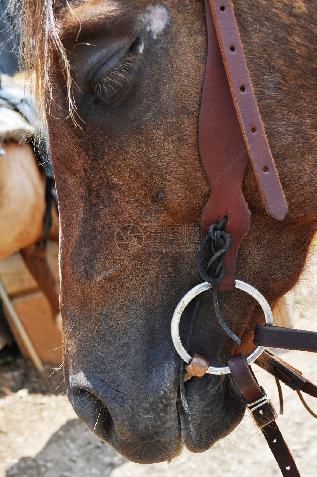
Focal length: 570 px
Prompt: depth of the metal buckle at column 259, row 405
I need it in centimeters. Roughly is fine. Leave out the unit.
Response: 48

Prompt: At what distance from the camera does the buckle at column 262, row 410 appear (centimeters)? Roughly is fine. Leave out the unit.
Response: 50

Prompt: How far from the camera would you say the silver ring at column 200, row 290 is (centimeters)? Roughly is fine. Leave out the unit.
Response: 46

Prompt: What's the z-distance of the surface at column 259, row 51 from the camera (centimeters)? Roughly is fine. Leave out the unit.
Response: 44

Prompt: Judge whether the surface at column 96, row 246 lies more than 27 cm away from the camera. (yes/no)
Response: Yes

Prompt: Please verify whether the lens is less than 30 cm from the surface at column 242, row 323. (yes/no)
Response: No

